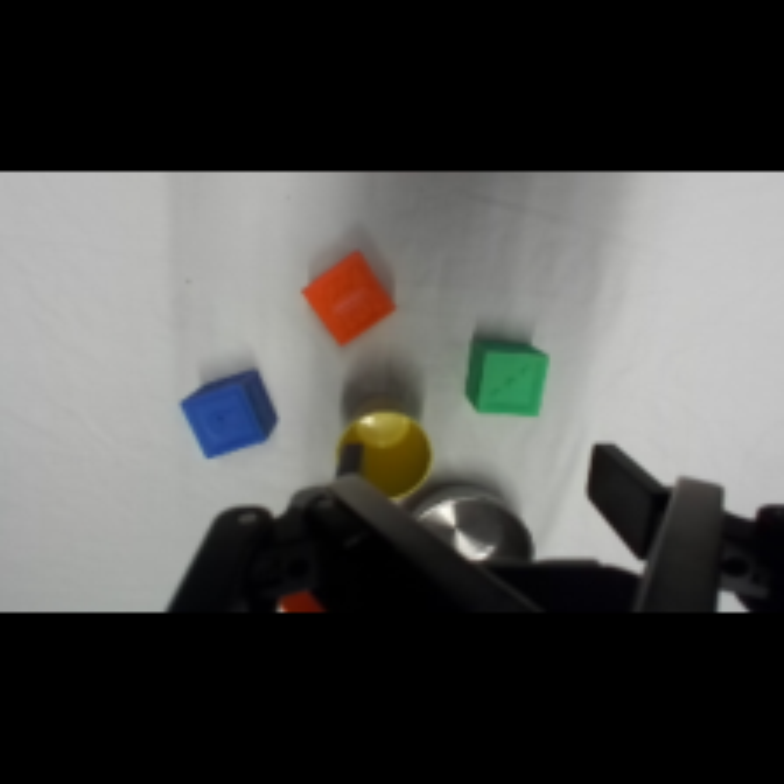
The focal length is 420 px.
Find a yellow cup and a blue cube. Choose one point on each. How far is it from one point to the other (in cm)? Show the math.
Yellow cup: pixel (383, 453), depth ≈ 42.0 cm
Blue cube: pixel (229, 414), depth ≈ 36.4 cm
Offset across the image ≈ 13.7 cm
Depth offset = 42.0 − 36.4 = 5.6 cm
Distance = √(offset across the image² + depth offset²) = √(13.7² + 5.6²) = 14.8 cm
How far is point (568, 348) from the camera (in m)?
0.414
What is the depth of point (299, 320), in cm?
39.2
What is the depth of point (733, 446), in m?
0.456
